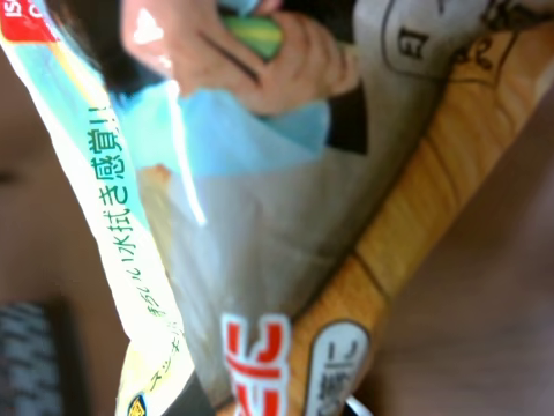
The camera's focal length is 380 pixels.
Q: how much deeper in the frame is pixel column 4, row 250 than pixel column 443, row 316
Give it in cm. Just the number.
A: 50.6
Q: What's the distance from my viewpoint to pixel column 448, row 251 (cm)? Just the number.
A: 18.8
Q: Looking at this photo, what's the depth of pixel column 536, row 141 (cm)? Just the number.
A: 16.2
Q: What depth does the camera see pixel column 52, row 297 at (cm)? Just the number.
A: 54.9
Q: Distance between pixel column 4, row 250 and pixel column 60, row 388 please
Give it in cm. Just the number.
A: 37.5
